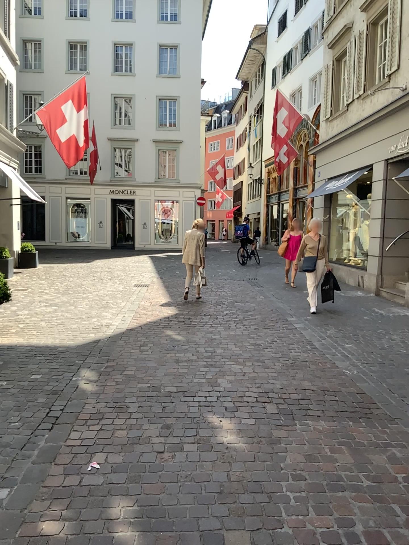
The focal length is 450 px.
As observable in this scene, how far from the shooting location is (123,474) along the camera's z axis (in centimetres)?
276

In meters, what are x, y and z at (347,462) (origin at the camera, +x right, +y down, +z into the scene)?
(0.92, 1.25, 2.96)

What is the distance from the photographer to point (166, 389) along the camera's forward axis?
4.12m

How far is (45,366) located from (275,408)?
245 centimetres

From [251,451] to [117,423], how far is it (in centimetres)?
106

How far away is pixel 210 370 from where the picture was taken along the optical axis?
4656 mm

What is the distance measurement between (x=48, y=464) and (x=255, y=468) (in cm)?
132

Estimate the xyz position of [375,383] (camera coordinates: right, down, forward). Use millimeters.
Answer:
(1653, 1096, 4430)

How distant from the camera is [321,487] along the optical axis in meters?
2.67

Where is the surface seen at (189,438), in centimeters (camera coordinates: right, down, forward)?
(-11, 119, 321)

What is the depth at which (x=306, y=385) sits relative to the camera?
432 centimetres

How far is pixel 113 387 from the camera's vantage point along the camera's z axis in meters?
4.18

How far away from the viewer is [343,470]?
2.86 m

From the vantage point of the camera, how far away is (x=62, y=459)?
2.95 m

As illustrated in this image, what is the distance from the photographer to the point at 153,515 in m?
2.39
